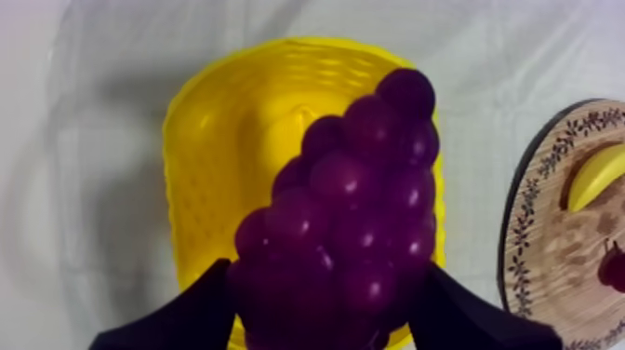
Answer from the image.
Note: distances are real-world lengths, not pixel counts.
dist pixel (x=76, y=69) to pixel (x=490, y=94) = 0.46 m.
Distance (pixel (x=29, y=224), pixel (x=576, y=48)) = 0.71 m.
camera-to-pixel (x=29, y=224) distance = 0.35 m.
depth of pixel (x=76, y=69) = 0.34 m.
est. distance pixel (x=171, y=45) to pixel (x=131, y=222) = 0.19 m.
